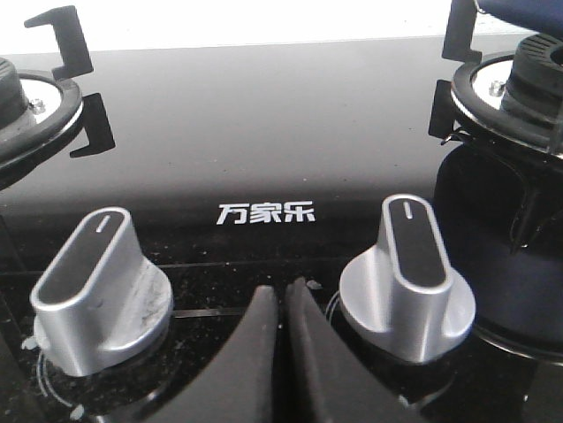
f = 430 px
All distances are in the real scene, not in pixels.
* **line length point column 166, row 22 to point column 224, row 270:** 0.43m
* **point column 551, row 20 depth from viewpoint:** 0.23m
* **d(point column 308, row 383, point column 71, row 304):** 0.08m
